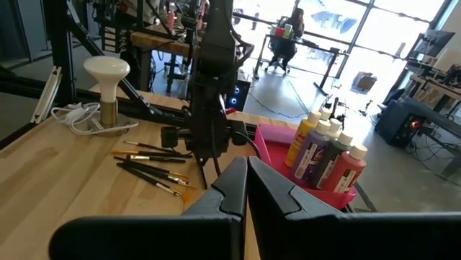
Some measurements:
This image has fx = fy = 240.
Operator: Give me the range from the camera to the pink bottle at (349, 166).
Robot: 46.0 centimetres
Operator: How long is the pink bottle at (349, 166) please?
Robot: 11.0 centimetres
